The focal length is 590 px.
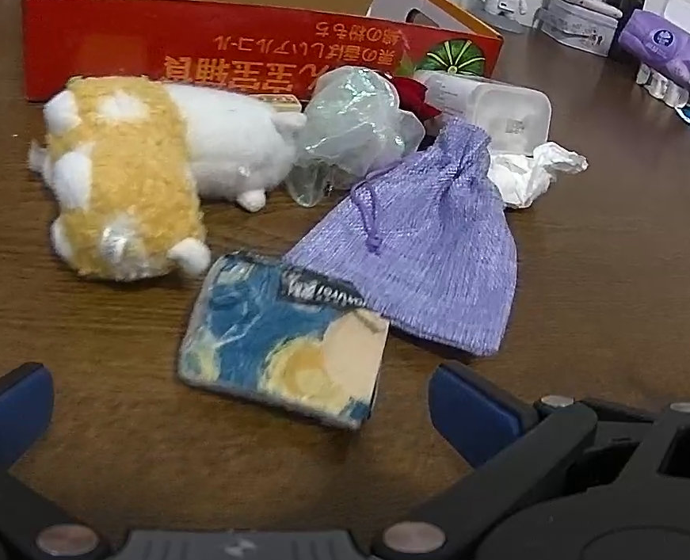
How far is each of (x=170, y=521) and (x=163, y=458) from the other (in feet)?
0.07

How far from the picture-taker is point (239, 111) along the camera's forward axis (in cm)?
25.7

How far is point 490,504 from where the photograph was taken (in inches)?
2.87

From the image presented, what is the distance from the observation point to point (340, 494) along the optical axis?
0.18m

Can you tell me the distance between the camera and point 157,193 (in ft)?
0.65

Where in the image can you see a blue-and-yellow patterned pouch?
(286,349)

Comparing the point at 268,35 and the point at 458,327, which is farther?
the point at 268,35

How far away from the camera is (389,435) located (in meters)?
0.20

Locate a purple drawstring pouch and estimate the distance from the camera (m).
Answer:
(413, 246), 0.276 m

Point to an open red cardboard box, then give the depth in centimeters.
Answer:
(246, 60), 34.5 centimeters

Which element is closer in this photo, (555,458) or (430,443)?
(555,458)

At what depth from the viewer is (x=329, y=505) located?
0.572 feet

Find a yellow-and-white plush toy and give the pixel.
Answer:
[135,167]

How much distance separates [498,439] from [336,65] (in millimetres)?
307

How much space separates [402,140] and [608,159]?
26.3cm

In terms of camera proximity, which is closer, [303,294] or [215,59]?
[303,294]

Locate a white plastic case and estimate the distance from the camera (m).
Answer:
(504, 108), 0.337 m

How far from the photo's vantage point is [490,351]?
8.73 inches

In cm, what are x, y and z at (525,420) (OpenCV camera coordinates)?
(3.5, 2.7, 10.7)

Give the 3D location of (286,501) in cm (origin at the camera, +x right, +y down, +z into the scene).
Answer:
(-1.6, 6.8, 17.2)

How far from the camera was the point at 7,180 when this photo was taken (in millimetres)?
254

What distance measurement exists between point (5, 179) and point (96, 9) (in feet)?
0.38
